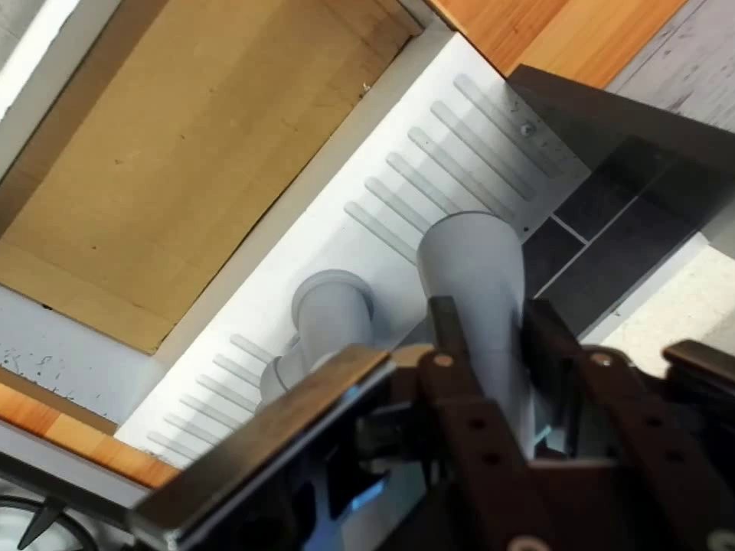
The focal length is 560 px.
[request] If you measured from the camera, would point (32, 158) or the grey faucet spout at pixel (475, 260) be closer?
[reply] The grey faucet spout at pixel (475, 260).
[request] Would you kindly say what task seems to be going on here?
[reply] The robot seems to be reaching for or moving the grey, faucet-like part beside a sink-like basin.
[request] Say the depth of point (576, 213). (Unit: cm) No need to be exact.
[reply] 31 cm.
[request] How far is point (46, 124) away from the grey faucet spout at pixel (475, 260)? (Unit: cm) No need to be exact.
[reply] 33 cm.
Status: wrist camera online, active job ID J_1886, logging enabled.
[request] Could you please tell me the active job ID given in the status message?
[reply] The active job ID is J_1886.
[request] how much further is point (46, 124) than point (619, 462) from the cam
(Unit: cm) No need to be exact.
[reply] 29 cm.
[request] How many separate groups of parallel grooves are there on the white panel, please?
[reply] Two groups
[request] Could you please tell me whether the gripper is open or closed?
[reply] The gripper is open, with its fingers spread apart.
